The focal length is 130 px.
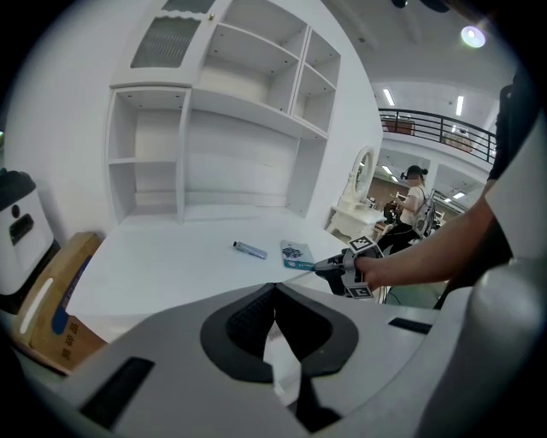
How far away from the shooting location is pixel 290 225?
68.5 cm

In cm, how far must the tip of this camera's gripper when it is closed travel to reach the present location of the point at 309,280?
47.5

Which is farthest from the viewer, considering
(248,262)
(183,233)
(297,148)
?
(297,148)

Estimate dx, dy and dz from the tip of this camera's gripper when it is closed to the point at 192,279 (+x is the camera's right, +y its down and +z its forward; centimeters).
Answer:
(-20.0, 8.9, 15.7)

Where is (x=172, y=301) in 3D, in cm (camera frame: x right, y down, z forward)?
(-20.7, 16.9, 20.0)

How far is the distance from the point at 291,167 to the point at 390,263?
838 millimetres

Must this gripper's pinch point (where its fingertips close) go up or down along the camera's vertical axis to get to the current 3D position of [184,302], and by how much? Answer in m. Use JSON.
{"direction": "down", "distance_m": 0.116}

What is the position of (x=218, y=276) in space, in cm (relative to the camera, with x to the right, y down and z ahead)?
(-13.6, 14.2, 29.5)

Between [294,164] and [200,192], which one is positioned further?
[294,164]

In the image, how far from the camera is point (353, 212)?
133.7cm

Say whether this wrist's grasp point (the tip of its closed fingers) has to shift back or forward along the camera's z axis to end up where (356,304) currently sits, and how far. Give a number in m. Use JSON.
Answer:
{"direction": "back", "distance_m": 0.051}

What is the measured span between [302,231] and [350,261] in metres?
0.36

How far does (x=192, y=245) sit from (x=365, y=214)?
1768 millimetres

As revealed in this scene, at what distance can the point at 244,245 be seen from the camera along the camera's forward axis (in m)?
0.41

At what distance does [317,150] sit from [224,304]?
0.86m

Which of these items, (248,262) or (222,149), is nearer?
(248,262)

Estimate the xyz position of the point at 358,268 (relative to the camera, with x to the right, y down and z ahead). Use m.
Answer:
(0.212, 0.119, 0.275)

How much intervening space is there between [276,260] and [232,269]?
0.463ft

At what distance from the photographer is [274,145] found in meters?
0.76

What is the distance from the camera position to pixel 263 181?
32.90 inches

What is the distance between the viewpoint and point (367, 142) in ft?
4.30

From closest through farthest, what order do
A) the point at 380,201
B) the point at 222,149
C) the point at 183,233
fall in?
1. the point at 183,233
2. the point at 222,149
3. the point at 380,201

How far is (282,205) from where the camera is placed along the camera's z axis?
3.207 ft

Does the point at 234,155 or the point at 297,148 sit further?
the point at 297,148

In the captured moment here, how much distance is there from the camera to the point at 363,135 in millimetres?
1217

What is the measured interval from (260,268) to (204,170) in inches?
23.21

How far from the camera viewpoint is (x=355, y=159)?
1.32 m
